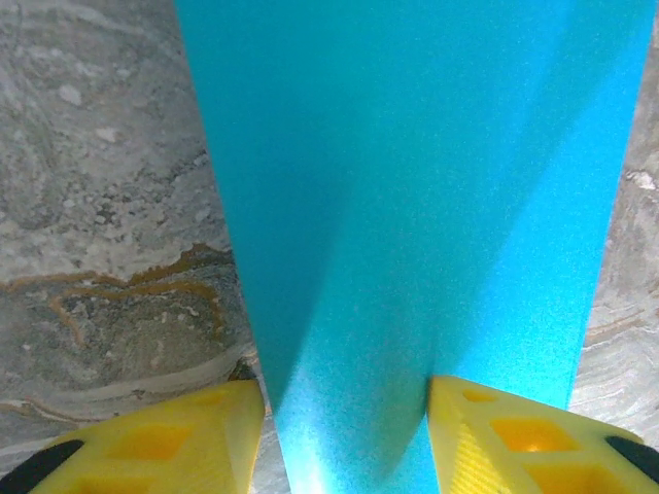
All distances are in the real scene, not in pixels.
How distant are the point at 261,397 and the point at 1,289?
2.13 inches

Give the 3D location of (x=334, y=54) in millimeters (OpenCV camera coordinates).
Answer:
(0, -30, 63)

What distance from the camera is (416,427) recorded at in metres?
0.10

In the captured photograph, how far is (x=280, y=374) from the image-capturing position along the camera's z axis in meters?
0.09

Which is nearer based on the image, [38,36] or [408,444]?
[38,36]

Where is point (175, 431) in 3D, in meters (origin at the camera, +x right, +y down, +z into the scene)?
(-0.028, 0.032, 0.070)

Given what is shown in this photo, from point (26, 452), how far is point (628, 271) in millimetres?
151

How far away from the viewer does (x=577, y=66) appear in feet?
0.25

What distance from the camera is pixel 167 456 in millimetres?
70

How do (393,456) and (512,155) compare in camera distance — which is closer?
(512,155)

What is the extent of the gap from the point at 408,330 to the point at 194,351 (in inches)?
1.78

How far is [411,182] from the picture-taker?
76 millimetres

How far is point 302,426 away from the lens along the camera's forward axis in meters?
0.09

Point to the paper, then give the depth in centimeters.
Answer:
(412, 185), 7.6 centimeters

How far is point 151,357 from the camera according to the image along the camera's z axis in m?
0.08

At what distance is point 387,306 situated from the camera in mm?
84

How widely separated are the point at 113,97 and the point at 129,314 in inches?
1.52

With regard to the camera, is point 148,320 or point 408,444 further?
point 408,444
